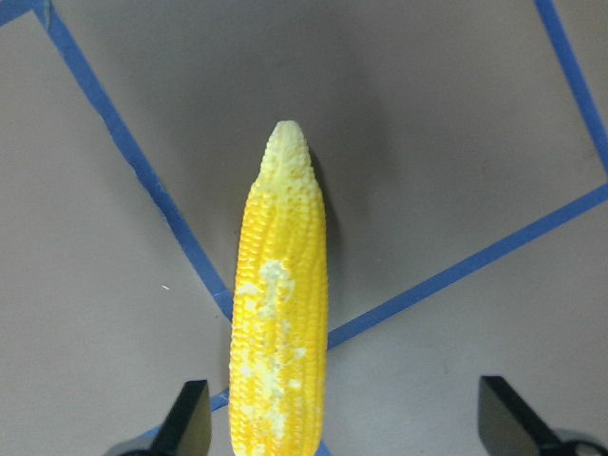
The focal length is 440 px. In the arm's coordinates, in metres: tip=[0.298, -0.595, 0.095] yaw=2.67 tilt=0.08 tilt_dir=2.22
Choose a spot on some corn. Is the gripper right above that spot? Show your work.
Corn: at (280, 313)
Where the gripper would land: (323, 326)
Offset right in the image ≈ -0.020 m
Offset up in the image ≈ 0.009 m
Image right, in the arm's axes = (cos(yaw), sin(yaw)) = (cos(2.67), sin(2.67)) = (-0.891, 0.454)
Image up, in the arm's axes = (-sin(yaw), cos(yaw)) = (-0.454, -0.891)
Move = offset right · image right + offset up · image up = -0.020 · (-0.891, 0.454) + 0.009 · (-0.454, -0.891) = (0.014, -0.017) m
Goal = tip + move = (0.298, -0.595) + (0.014, -0.017) = (0.312, -0.612) m
Length of the move = √(0.014² + (-0.017)²) = 0.022 m
Lined up (within 0.02 m)? 0.022 ≥ 0.02, so no
